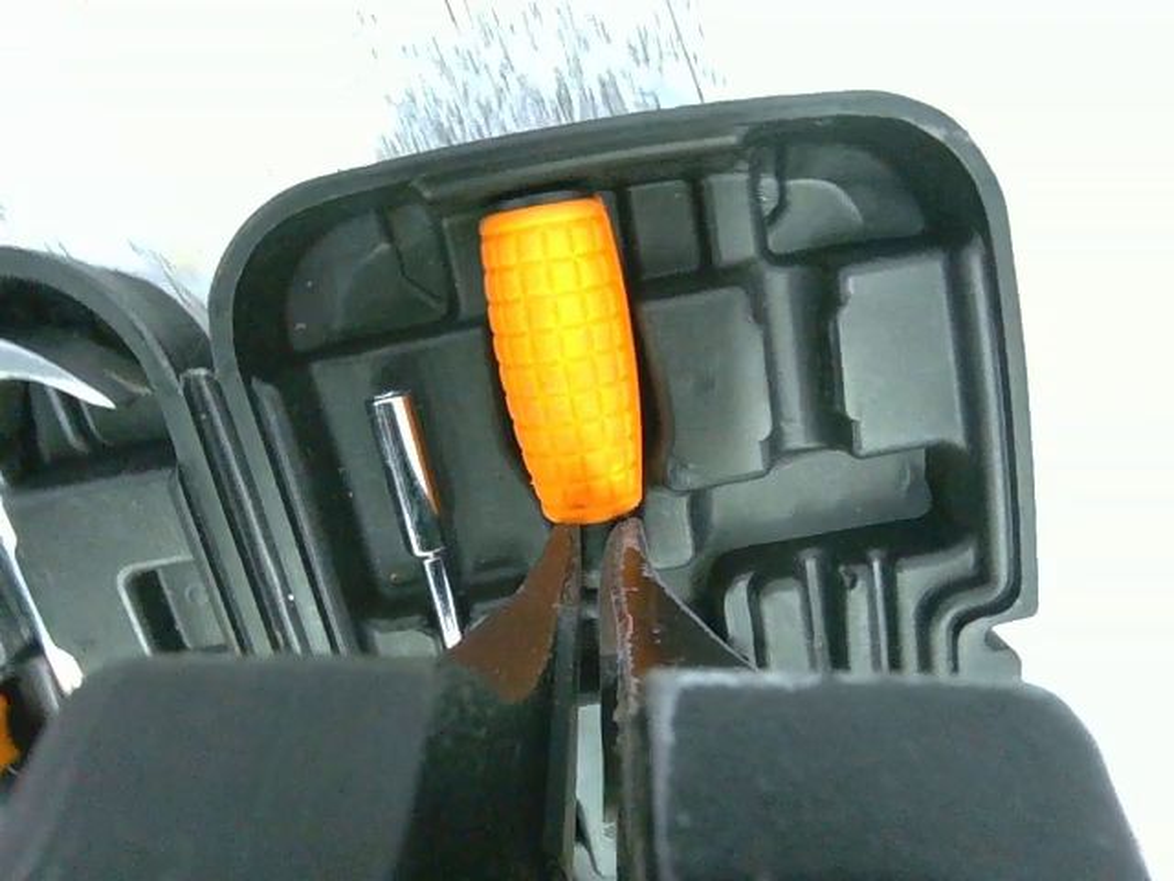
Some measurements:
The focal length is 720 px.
longest dimension the orange handle seen at (560, 320)
Report lengths in millimetres. -> 60 millimetres
Determine the physical width of the orange handle seen at (560, 320). Report lengths in millimetres. -> 25 millimetres
